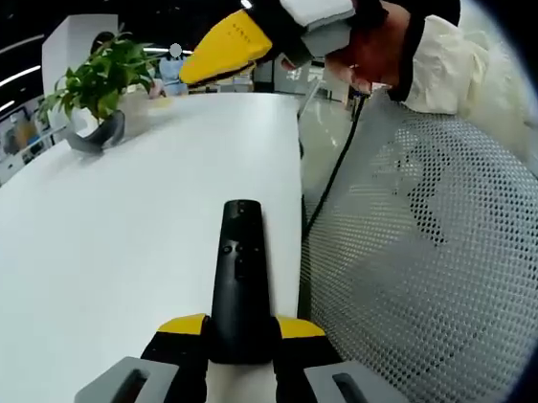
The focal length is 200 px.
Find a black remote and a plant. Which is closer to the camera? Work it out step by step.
Black remote: pixel (239, 323), depth ~ 10.1 cm
Plant: pixel (119, 64), depth ~ 33.5 cm
Compare the depths: 10.1 < 33.5
Closer: black remote
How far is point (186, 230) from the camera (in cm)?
19.2
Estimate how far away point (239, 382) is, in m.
0.090
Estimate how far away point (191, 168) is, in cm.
29.2
